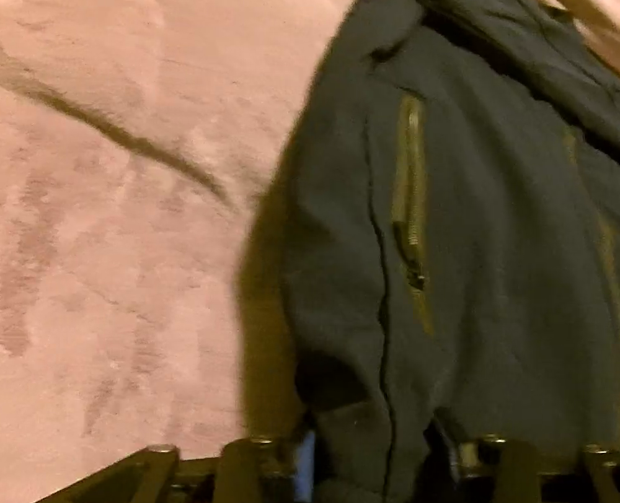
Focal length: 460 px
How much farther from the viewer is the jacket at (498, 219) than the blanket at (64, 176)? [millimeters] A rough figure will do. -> The jacket at (498, 219) is more remote from the camera than the blanket at (64, 176) by 63 mm.
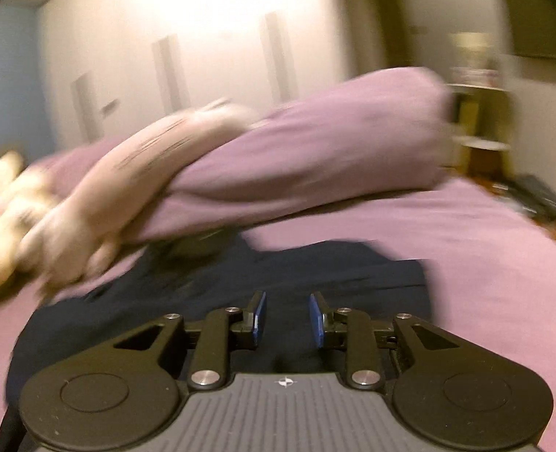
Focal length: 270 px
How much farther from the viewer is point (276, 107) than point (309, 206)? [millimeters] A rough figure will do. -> Point (276, 107) is more remote from the camera than point (309, 206) by 1373 mm.
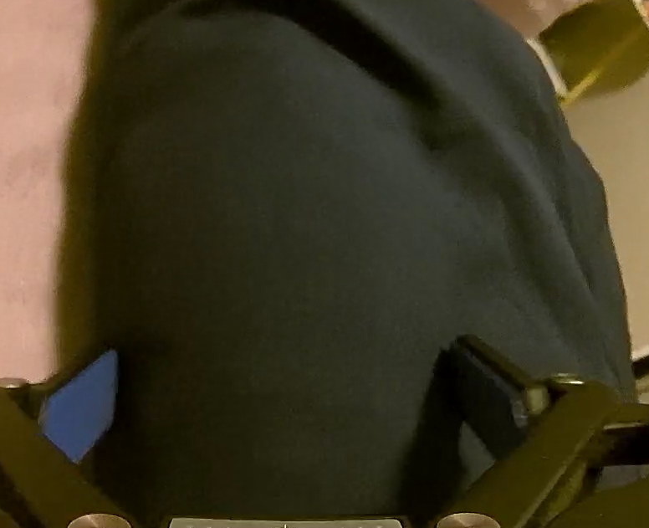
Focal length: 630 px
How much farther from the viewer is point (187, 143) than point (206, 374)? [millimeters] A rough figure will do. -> Point (187, 143) is more remote from the camera than point (206, 374) by 34 mm.
